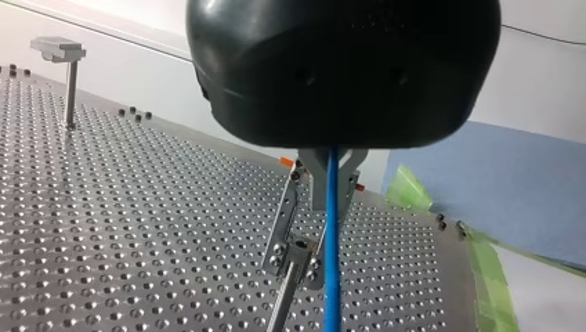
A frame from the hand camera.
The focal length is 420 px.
How much extra depth does the surface at 201,109 have over the surface at 35,155? Report lengths in mm. Just the number.
708
which of the surface at 556,177 and the surface at 227,150 does the camera see from farther away
surface at 556,177
Looking from the camera, how much further away is the surface at 521,69 than the surface at 368,293? Report lengths in mm. Just the number.
752
depth from camera for the surface at 6,174
Report lengths in mm. Just the number.
418
